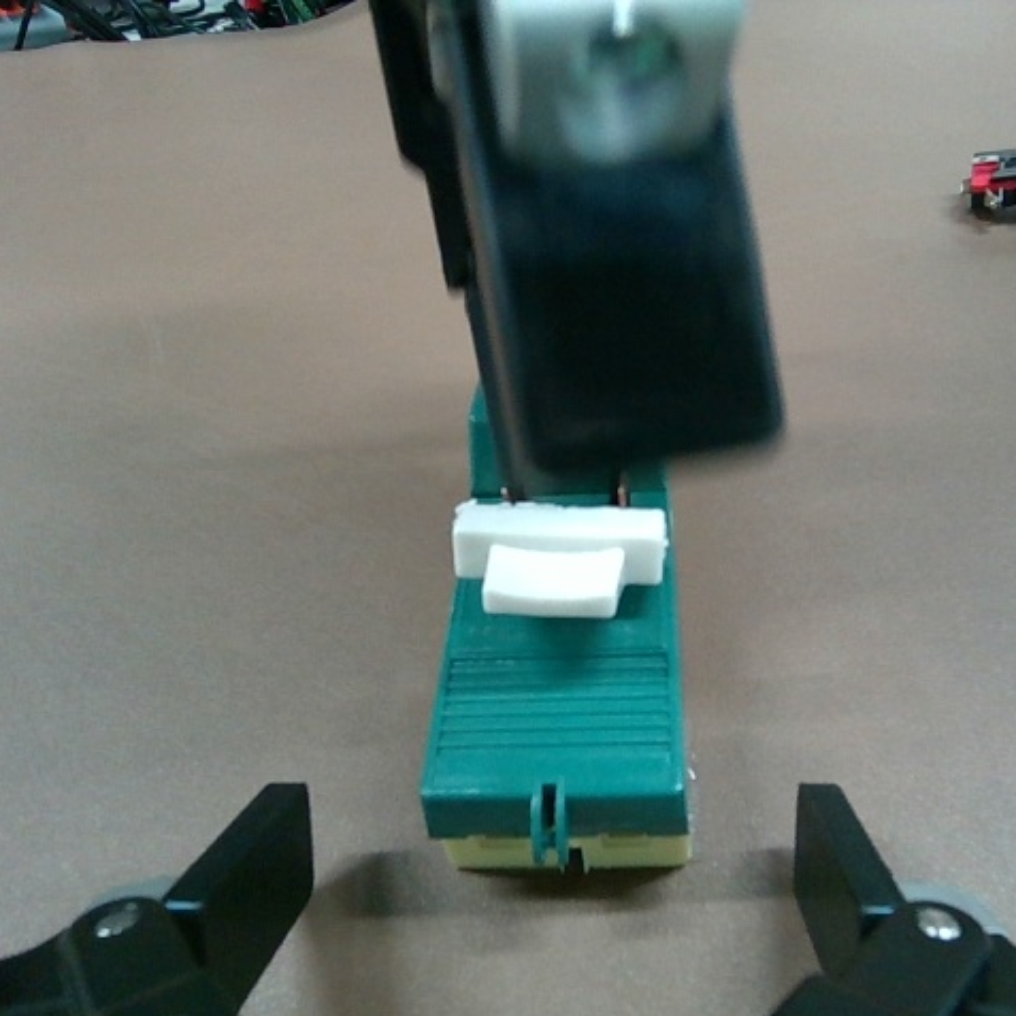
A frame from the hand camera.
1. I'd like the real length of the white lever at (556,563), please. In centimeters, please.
3.7
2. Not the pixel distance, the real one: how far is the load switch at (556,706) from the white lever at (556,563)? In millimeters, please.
24
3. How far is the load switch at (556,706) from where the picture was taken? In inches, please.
5.5
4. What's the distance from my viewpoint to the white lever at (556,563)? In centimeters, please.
14.4
